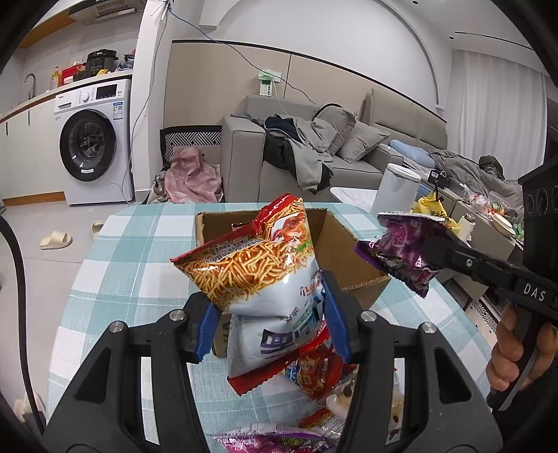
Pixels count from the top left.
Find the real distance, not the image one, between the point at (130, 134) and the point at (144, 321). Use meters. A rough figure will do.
1.63 meters

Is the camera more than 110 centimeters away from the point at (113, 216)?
Nope

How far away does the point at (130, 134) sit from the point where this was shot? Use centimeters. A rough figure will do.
132 centimeters

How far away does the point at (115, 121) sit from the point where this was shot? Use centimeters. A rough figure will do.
118 centimeters

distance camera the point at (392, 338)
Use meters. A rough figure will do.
0.06 meters

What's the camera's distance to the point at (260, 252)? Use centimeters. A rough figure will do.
10 centimeters

